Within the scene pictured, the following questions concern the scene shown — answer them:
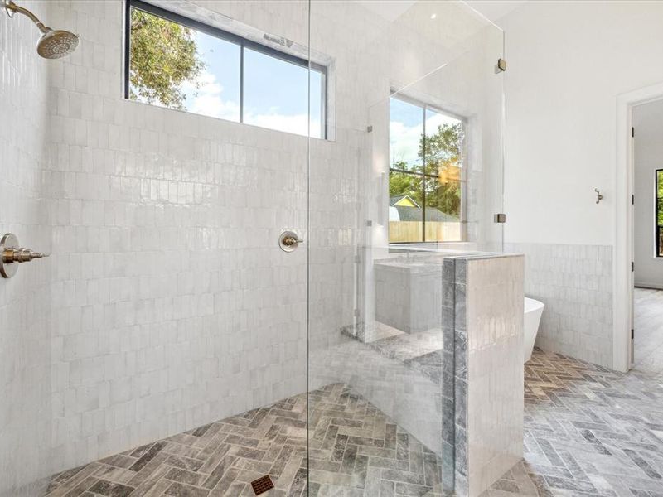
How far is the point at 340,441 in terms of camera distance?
1460 millimetres

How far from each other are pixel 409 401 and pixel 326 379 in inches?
16.6

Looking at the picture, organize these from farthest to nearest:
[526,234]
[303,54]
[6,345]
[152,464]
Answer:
[526,234] > [303,54] > [152,464] > [6,345]

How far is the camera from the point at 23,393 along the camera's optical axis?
131 cm

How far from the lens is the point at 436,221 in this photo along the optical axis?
1762 millimetres

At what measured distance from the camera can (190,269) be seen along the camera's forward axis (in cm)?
203

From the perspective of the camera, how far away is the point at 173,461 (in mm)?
1772

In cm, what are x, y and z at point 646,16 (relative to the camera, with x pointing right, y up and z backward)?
(252, 186, -251)

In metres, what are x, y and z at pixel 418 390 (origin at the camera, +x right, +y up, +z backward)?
(0.43, -0.71, -1.59)

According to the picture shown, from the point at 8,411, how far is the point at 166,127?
4.95 feet

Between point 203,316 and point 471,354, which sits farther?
point 203,316

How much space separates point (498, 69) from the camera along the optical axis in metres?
1.93

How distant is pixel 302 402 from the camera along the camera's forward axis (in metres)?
2.35

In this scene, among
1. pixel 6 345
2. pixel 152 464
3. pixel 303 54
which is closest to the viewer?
pixel 6 345

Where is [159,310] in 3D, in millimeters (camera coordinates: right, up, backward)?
(-1020, -367, -1944)

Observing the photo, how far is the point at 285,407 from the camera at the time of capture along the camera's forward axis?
89.7 inches

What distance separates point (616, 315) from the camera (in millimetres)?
2705

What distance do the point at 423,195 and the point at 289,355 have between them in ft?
4.89

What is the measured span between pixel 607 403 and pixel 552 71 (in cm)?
301

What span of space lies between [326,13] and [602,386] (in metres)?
3.23

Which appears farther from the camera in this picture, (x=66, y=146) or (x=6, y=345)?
(x=66, y=146)

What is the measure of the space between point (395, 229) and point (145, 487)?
180cm
